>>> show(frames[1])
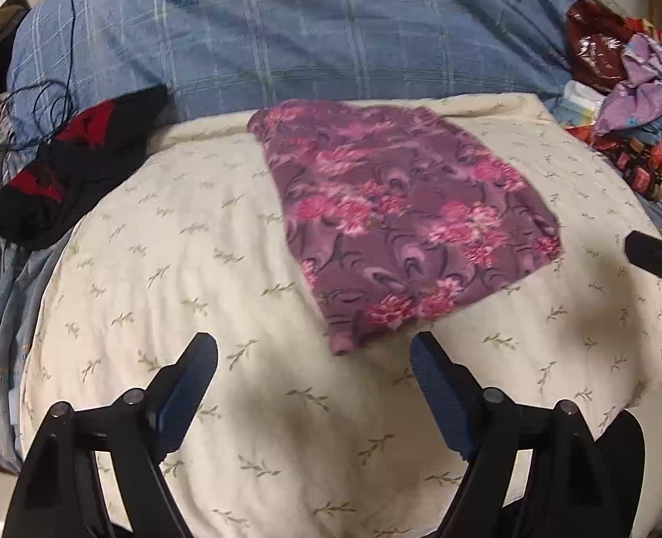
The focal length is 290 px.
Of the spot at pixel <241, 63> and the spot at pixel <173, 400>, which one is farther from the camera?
The spot at pixel <241, 63>, it's more distant.
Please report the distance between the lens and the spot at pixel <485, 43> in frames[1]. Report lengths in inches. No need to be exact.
14 inches or so.
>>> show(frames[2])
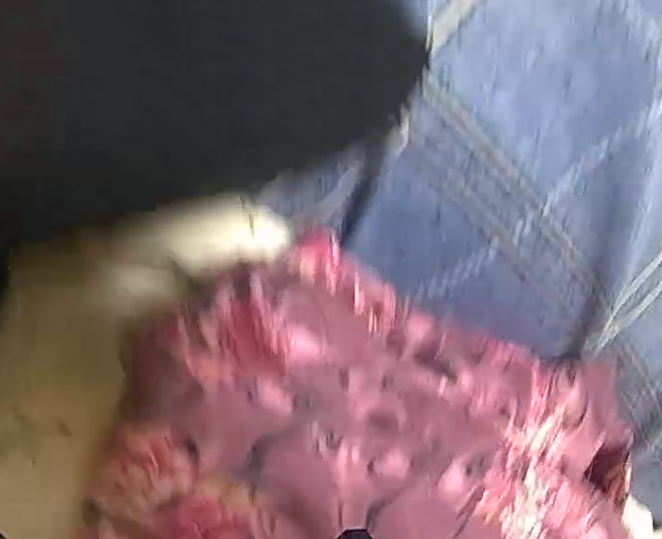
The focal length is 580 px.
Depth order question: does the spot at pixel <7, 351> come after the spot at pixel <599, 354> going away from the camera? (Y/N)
N
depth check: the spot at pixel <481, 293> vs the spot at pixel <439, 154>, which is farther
The spot at pixel <481, 293> is farther.
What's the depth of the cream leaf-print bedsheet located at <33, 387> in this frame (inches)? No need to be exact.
The depth is 5 inches.
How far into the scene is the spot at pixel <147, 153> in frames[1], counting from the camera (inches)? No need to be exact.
15 inches or so.
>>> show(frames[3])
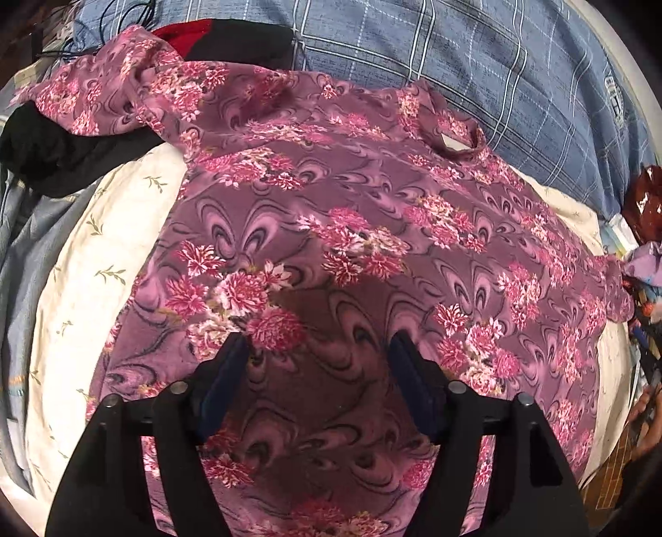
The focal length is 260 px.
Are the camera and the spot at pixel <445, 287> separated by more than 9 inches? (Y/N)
N
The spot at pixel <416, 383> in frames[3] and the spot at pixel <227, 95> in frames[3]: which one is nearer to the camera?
The spot at pixel <416, 383> in frames[3] is closer.
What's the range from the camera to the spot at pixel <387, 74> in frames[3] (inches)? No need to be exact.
Estimated at 10 inches.
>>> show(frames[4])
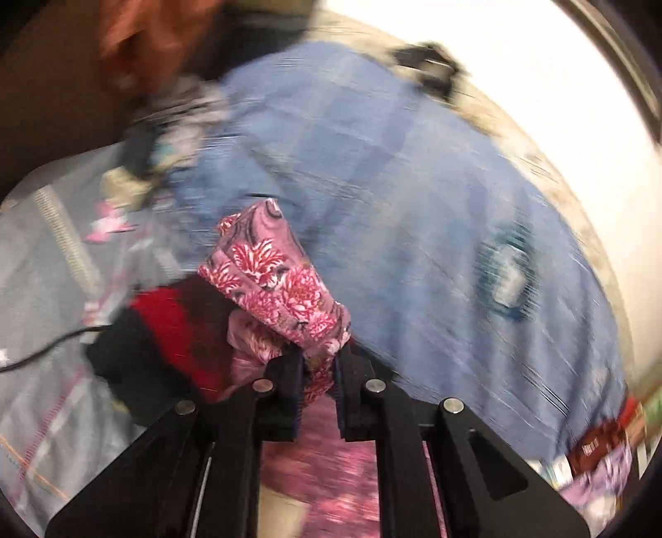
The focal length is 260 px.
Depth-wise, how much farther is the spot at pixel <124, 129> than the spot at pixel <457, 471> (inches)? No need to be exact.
Just about 9 inches.
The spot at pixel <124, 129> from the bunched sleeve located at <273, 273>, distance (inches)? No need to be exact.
My estimate is 16 inches.
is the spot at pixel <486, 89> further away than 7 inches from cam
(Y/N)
Y
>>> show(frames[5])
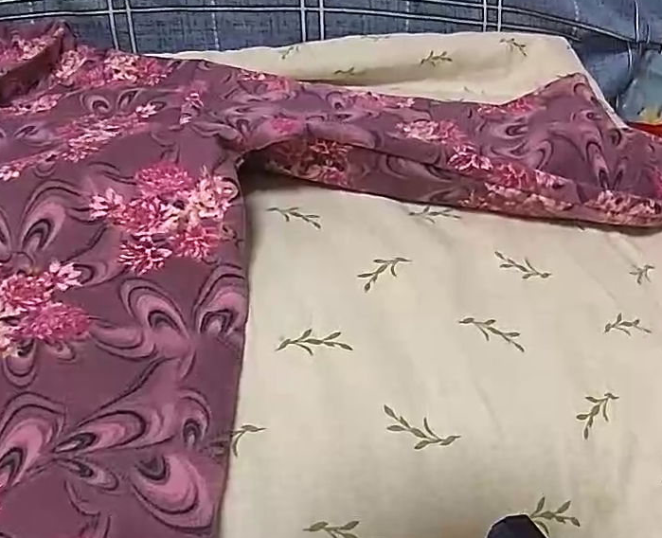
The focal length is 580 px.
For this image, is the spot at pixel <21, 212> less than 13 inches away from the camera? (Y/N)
Y
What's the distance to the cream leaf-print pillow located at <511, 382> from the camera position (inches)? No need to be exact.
Close to 8 inches.
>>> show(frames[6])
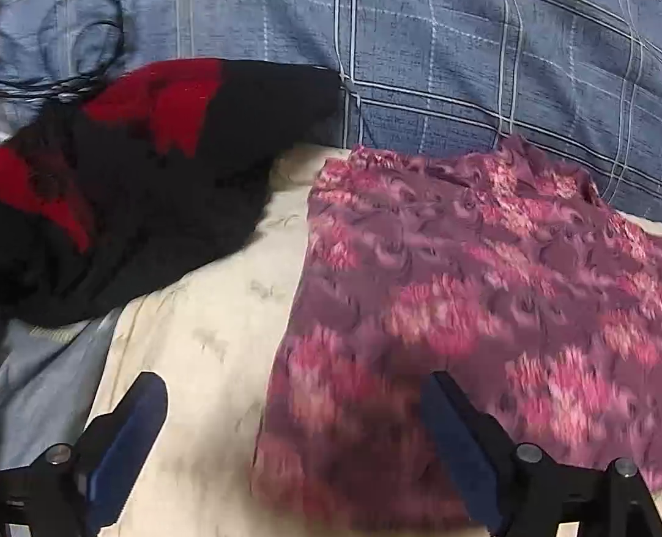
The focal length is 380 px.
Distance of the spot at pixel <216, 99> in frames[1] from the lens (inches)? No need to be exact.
Roughly 15 inches from the viewpoint.
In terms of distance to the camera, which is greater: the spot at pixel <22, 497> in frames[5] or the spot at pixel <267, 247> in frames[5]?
Probably the spot at pixel <267, 247> in frames[5].
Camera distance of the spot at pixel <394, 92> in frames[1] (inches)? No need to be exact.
Maybe 17 inches.
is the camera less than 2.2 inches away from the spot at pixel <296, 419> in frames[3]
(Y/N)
N
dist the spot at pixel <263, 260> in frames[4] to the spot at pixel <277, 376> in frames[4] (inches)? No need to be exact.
That's roughly 2 inches.
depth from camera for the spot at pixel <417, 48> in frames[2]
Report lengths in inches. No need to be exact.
The depth is 5 inches.
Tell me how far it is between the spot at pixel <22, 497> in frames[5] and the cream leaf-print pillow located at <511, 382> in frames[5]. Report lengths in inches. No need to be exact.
Looks like 7 inches.
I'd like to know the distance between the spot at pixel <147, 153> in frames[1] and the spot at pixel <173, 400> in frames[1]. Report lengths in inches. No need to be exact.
The distance is about 18 inches.
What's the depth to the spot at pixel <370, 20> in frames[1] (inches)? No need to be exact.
Roughly 13 inches from the viewpoint.
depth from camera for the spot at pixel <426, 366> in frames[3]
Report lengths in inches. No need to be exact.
Its depth is about 3 inches.
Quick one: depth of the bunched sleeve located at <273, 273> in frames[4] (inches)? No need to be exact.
Approximately 4 inches.
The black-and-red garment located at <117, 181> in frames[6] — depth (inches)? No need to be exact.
Close to 10 inches.
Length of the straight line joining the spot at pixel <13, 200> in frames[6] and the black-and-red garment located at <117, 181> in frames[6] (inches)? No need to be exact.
Around 4 inches, point to point.
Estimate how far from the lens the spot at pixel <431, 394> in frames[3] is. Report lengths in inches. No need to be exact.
Its depth is about 3 inches.
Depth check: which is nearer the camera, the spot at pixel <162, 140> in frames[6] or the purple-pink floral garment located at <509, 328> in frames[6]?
I'd say the purple-pink floral garment located at <509, 328> in frames[6].
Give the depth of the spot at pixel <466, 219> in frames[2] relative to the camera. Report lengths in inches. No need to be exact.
Looks like 7 inches.
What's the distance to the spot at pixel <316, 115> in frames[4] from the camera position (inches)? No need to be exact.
It's 10 inches away.
